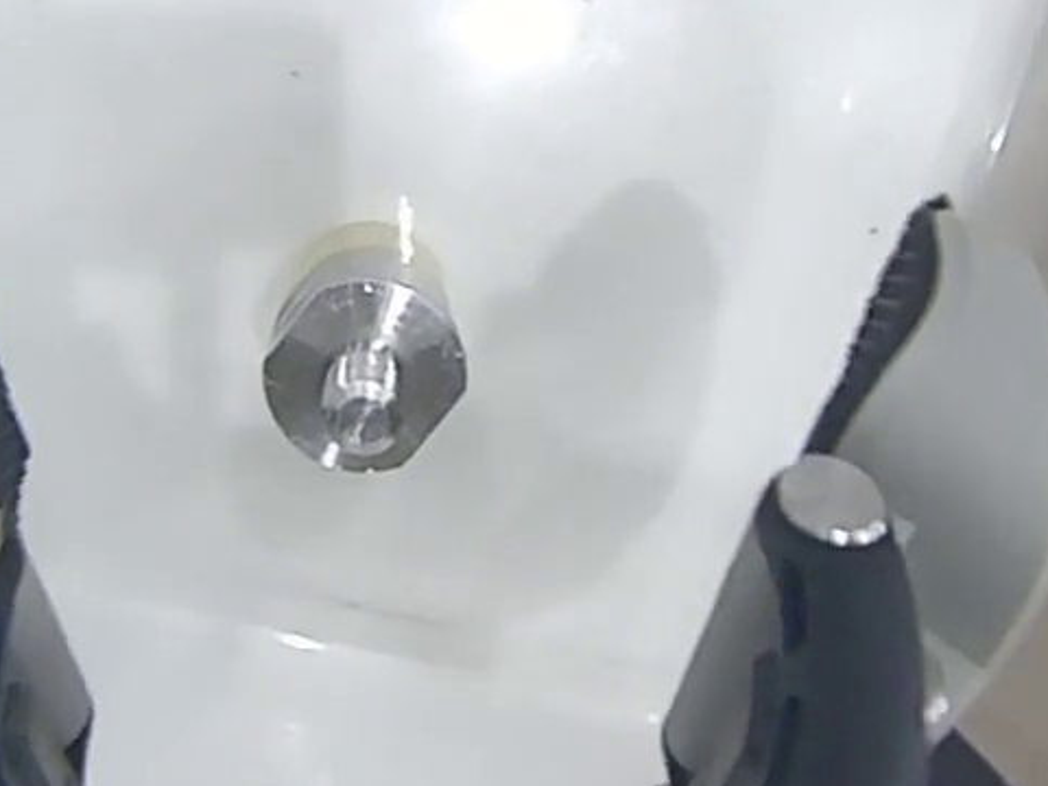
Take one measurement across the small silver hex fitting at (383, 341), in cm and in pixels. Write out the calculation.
Real span ≈ 2.5 cm
Endpoints: (266, 392), (450, 313)
Span in pixels = sqrt((450 - 266)^2 + (392 - 313)^2) = 200 px
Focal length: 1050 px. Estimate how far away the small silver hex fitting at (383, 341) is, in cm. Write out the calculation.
Distance = focal length * real span / span in pixels = 1050 * 2.5 / 200 = 13.1 cm
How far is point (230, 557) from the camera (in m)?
0.181
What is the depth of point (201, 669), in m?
0.185
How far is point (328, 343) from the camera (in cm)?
12.7
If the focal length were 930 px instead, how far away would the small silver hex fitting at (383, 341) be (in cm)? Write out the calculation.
Distance = focal length * real span / span in pixels = 930 * 2.5 / 200 = 11.6 cm
